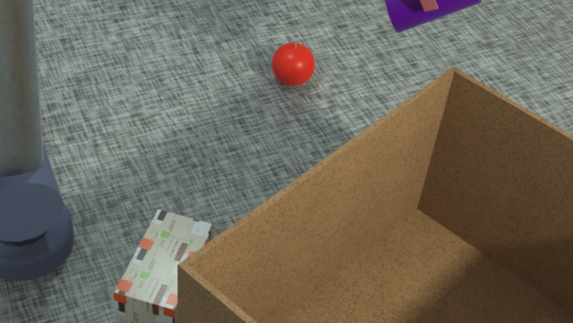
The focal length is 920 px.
Find the real distance, not the image one, between the box seen at (157,279) and point (500,80). (Unit: mm) Format: JSON
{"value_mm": 644}
The box seen at (157,279) — depth, in mm? Format: JSON
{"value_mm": 941}
In this picture, how far from the camera is point (406,27), in mm? Format: JSON
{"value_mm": 1040}
Range to point (161,287), in mm? Format: JSON
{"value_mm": 934}
Quick one: depth of point (346,135), in mm? Format: JSON
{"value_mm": 1233}
What's the distance to point (13,145) from the camera position, in mm? Format: JSON
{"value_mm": 905}
In this picture, how far from the camera is point (385,226), in mm? Format: JSON
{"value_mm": 1093}
I want to know how far point (500,80) is from the camera. (Unit: mm) Format: JSON
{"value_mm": 1344}
